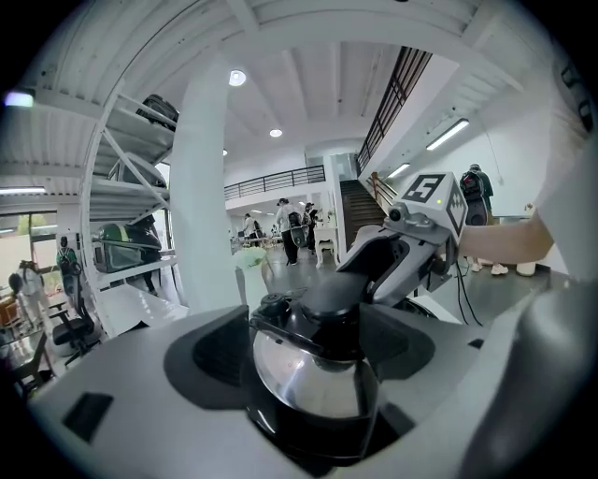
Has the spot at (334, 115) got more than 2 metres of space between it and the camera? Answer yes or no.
yes
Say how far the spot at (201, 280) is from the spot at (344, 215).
2.20 metres
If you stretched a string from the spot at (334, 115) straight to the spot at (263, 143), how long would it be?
3.50 metres
